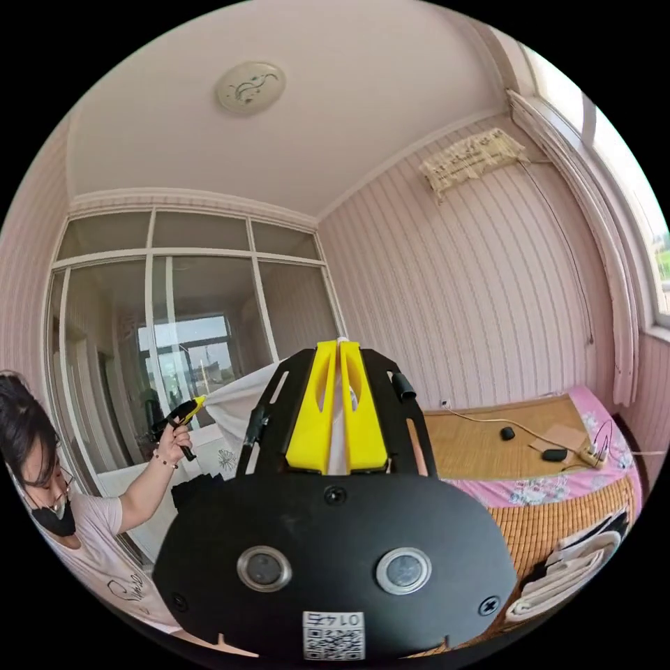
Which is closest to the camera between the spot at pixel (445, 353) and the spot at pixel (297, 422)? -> the spot at pixel (297, 422)
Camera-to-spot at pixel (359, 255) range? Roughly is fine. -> 2.2 m
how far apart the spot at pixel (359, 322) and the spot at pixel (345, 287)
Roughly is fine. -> 0.5 m
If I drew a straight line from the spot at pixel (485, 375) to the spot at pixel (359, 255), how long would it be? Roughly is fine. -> 1.9 m
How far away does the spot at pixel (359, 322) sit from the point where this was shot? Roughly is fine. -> 2.4 m
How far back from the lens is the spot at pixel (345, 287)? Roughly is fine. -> 2.4 m
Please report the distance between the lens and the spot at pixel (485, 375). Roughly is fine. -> 1.5 m
